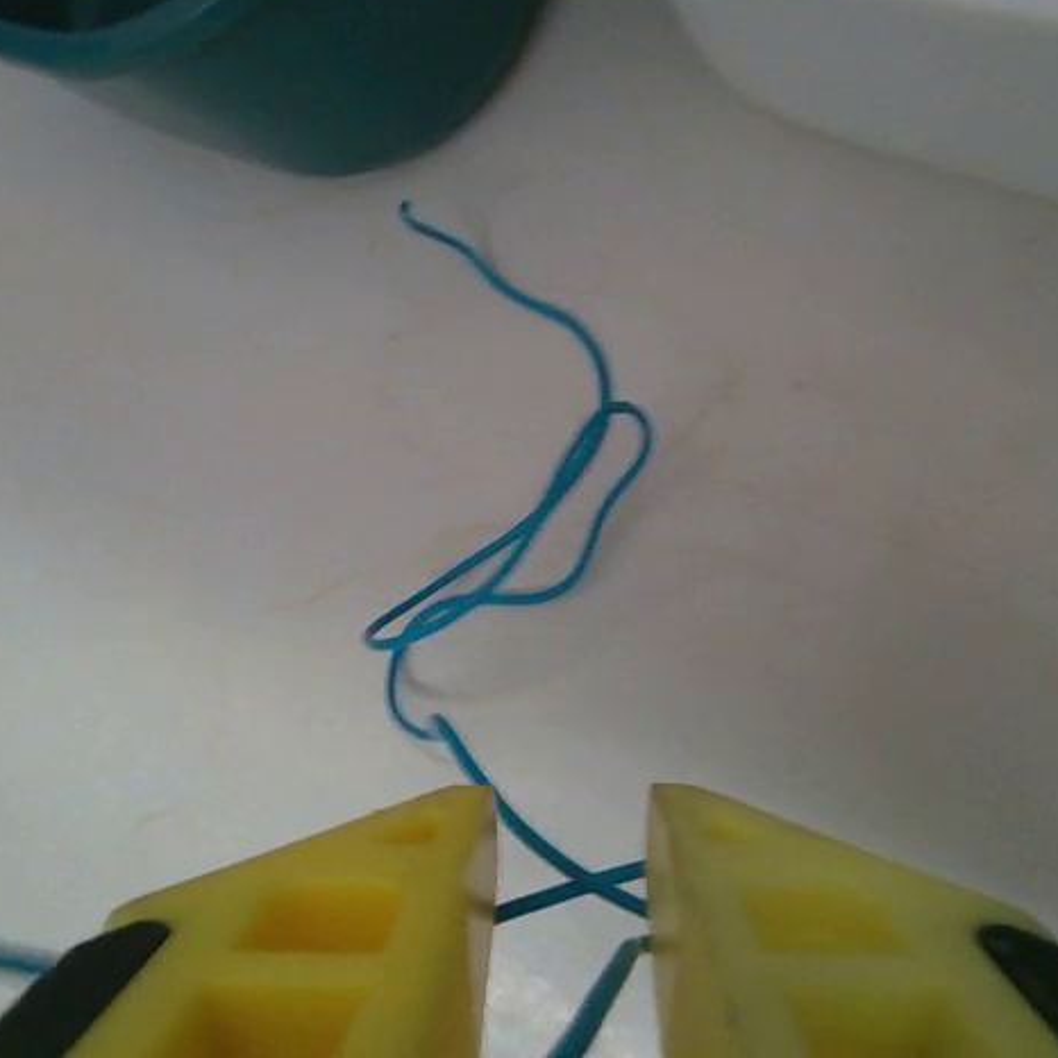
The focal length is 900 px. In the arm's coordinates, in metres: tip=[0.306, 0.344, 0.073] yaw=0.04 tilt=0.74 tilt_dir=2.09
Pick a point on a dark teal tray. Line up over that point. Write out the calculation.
Dark teal tray: pixel (330, 71)
Spot straight below the gripper: (706, 776)
Offset right in the image ≈ -0.049 m
Offset up in the image ≈ 0.114 m
Image right, in the arm's axes = (cos(yaw), sin(yaw)) = (cos(0.04), sin(0.04)) = (0.999, 0.040)
Image up, in the arm's axes = (-sin(yaw), cos(yaw)) = (-0.040, 0.999)
Move = offset right * image right + offset up * image up = -0.049 * (0.999, 0.040) + 0.114 * (-0.040, 0.999) = (-0.054, 0.112) m
New position = tip + move = (0.306, 0.344) + (-0.054, 0.112) = (0.252, 0.456) m
Length of the move = sqrt((-0.054)^2 + 0.112^2) = 0.124 m
Lined up to begin with (within 0.02 m)? 0.124 >= 0.02, so no
